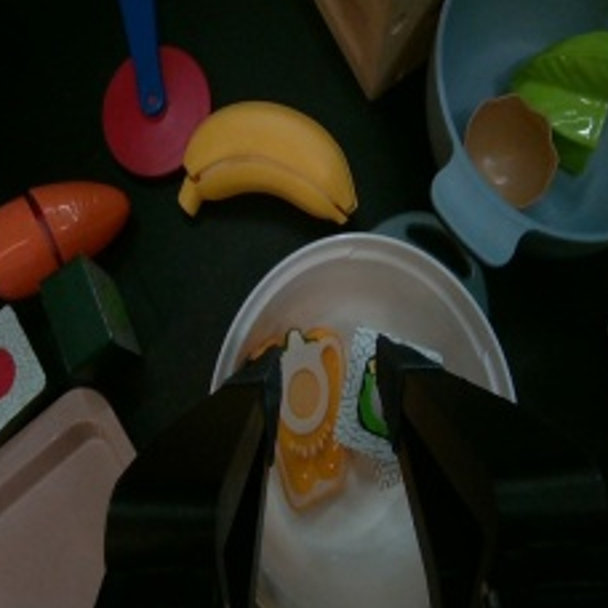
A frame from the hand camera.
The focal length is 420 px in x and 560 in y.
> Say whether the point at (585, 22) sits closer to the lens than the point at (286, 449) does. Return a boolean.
False
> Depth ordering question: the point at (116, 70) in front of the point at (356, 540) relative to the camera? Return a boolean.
False
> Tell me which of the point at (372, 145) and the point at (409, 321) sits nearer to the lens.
The point at (409, 321)
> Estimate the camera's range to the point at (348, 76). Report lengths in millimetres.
250 millimetres
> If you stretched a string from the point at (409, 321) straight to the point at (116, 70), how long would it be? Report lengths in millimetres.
205 millimetres
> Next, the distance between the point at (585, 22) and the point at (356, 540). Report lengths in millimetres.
236 millimetres
